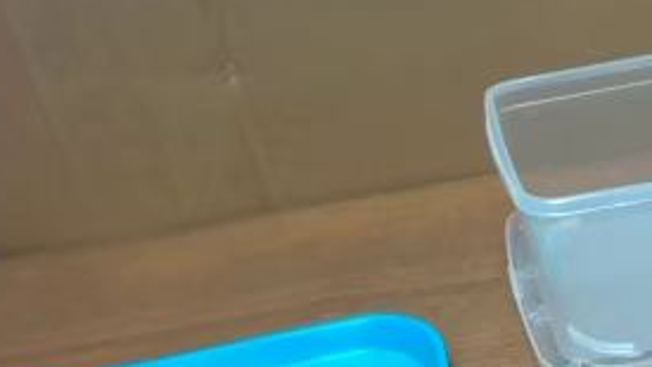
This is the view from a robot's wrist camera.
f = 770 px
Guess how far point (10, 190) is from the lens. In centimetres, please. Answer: Point (10, 190) sits about 68.9 centimetres away.
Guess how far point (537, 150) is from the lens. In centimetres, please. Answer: Point (537, 150) sits about 48.9 centimetres away.
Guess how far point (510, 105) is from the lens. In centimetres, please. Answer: Point (510, 105) sits about 47.7 centimetres away.
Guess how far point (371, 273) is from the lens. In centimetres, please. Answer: Point (371, 273) sits about 52.7 centimetres away.
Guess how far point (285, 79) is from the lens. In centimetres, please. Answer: Point (285, 79) sits about 61.5 centimetres away.
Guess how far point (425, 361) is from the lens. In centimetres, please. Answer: Point (425, 361) sits about 40.8 centimetres away.
